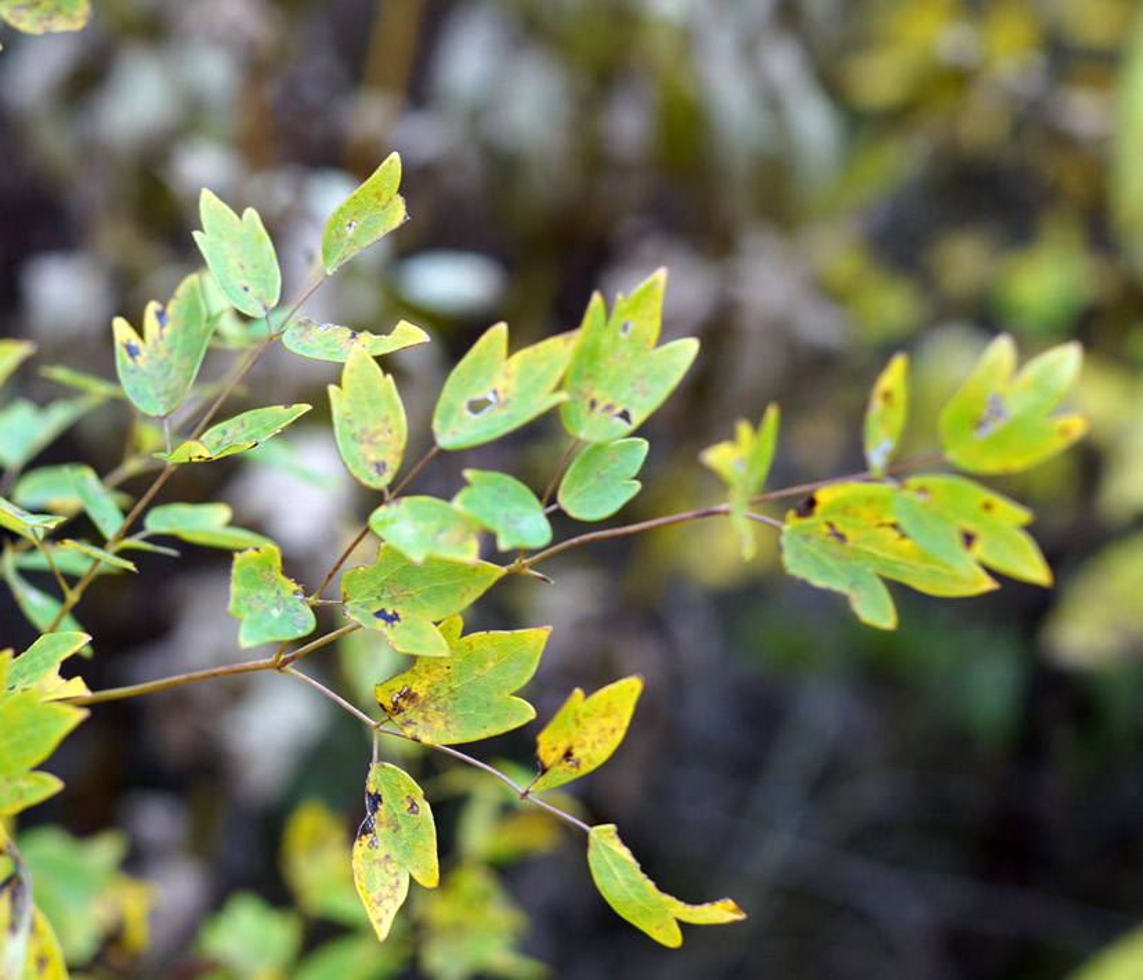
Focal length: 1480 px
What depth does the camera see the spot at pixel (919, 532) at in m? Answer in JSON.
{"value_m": 0.192}
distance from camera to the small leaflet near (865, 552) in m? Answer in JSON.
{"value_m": 0.192}
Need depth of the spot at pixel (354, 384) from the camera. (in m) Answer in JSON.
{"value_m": 0.176}
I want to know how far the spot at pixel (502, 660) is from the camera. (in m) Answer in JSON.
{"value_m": 0.180}
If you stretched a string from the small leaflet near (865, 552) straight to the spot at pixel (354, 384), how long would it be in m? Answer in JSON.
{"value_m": 0.069}
